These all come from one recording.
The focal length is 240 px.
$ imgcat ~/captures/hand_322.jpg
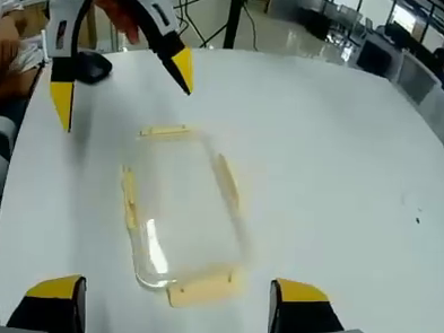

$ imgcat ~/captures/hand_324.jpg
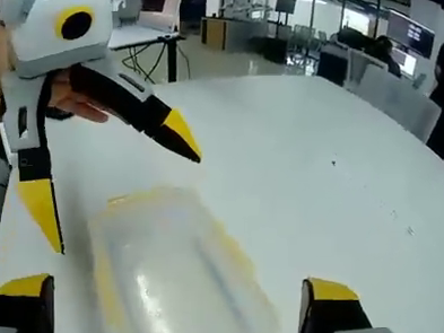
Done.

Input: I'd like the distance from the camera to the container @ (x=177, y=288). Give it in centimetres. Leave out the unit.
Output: 22.3
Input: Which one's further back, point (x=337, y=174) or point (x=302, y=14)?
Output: point (x=302, y=14)
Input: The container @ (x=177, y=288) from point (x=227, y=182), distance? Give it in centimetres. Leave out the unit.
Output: 18.3
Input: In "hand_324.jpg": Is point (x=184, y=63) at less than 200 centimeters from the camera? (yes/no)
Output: no
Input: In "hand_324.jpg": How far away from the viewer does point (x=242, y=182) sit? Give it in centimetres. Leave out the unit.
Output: 37.0
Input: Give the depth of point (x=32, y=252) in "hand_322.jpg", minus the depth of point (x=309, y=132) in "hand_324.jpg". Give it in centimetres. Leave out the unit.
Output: -37.9
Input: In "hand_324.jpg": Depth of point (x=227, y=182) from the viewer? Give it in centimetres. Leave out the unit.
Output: 36.6
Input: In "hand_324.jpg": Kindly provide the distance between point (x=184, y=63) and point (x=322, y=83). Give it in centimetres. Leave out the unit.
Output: 317.3
